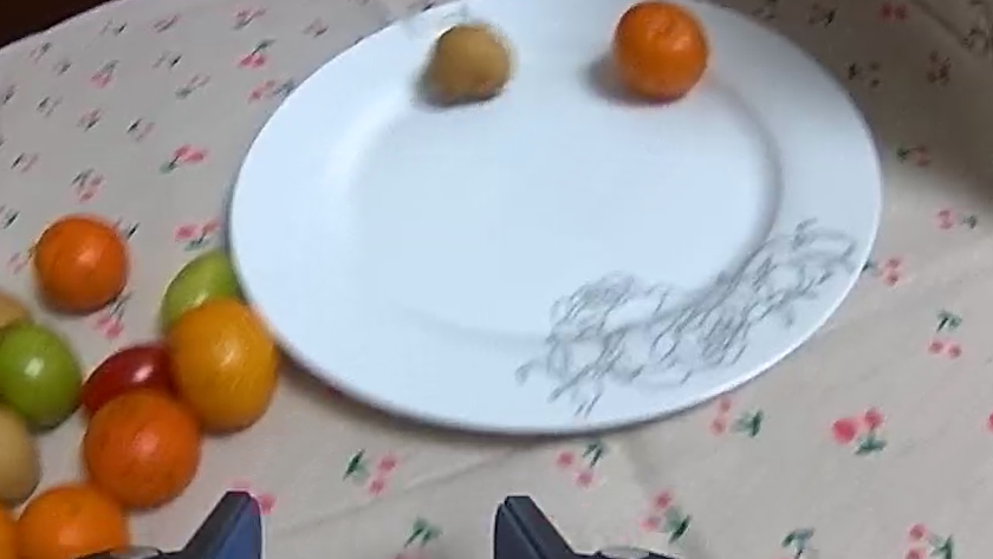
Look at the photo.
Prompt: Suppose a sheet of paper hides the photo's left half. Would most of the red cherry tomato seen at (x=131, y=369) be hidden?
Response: yes

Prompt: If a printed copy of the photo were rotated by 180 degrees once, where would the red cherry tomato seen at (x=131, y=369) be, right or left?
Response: right

